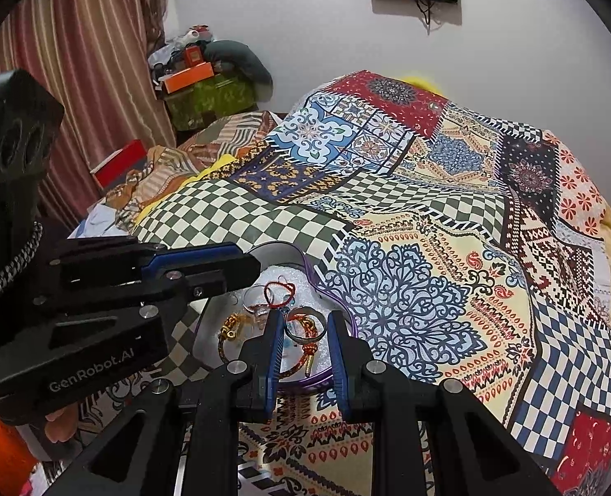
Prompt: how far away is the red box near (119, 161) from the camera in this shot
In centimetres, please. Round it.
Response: 86 centimetres.

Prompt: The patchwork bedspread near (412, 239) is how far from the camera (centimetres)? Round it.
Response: 20 centimetres.

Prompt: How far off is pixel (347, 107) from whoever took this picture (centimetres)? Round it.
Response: 41 centimetres.

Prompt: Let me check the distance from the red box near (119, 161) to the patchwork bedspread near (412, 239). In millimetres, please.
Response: 1181 millimetres.

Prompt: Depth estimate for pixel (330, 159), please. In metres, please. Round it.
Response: 0.37 metres.

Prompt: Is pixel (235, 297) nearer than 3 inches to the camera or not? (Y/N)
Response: N.

